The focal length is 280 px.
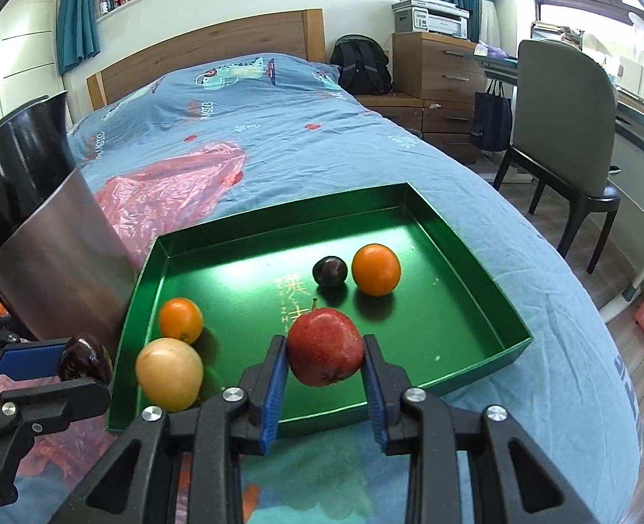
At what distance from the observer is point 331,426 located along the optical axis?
14.3 cm

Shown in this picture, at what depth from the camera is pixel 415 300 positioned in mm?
215

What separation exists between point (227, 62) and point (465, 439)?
1475mm

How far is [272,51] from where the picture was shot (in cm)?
124.4

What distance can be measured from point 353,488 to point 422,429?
0.103 meters

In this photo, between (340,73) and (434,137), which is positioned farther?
(434,137)

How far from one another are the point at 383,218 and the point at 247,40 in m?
1.593

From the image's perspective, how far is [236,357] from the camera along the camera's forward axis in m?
0.191

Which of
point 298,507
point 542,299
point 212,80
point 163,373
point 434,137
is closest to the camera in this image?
point 298,507

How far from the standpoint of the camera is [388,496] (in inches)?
4.38

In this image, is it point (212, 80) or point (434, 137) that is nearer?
point (212, 80)

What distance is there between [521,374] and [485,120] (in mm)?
1489

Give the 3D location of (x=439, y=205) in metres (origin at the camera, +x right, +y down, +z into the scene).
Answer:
(0.141, -0.069, 0.305)

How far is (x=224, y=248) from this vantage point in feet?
0.947

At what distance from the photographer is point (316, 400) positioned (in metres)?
0.164

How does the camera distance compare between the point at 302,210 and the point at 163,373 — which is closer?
the point at 163,373

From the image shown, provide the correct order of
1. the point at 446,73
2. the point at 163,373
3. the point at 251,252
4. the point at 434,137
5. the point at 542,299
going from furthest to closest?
the point at 434,137 > the point at 446,73 > the point at 251,252 > the point at 542,299 > the point at 163,373

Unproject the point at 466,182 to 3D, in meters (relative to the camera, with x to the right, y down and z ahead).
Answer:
(0.212, -0.119, 0.353)

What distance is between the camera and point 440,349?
0.180 metres

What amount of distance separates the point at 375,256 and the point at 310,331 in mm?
115

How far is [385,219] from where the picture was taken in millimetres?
297

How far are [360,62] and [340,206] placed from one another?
57.17 inches

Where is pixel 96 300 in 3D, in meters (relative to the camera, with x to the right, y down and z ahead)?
(-0.183, 0.029, 0.167)
